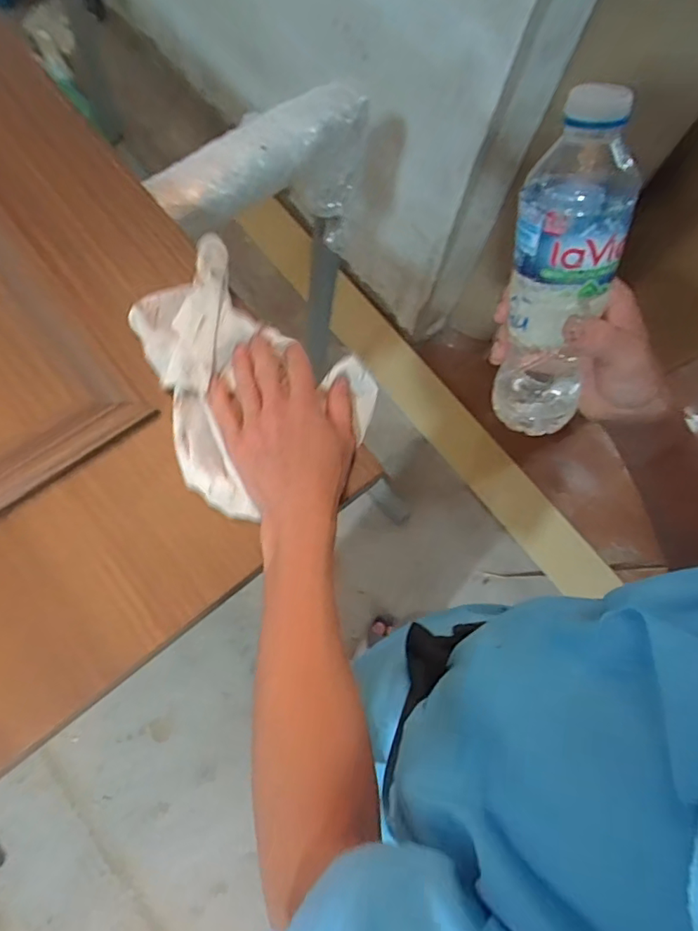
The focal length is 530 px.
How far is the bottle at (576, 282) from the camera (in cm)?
35.1
